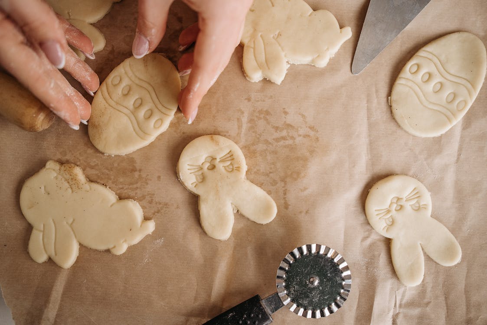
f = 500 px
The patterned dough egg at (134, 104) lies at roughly 28.9 centimeters from the camera.
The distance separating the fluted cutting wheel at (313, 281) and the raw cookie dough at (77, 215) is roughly 13.6 centimeters.
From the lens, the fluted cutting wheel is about 26.8 centimeters away.
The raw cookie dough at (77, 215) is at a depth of 28.5 centimeters.
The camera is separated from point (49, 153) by 29.2 centimeters.
